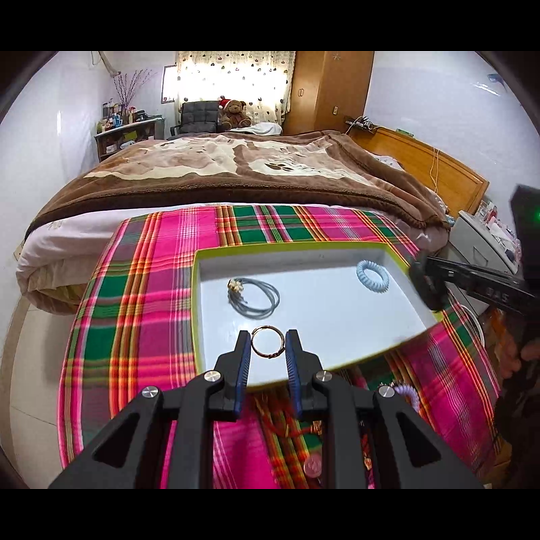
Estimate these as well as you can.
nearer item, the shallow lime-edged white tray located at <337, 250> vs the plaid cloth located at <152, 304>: The plaid cloth.
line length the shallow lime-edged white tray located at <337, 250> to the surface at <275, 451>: 24.5 cm.
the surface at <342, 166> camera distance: 103.7 cm.
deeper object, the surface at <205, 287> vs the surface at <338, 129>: The surface at <338, 129>.
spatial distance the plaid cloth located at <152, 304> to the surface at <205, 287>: 6.3 cm.
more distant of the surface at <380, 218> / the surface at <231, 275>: The surface at <380, 218>.
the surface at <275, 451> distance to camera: 12.0 cm.
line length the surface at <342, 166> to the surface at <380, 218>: 85.1 cm.
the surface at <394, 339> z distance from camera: 20.0 cm.
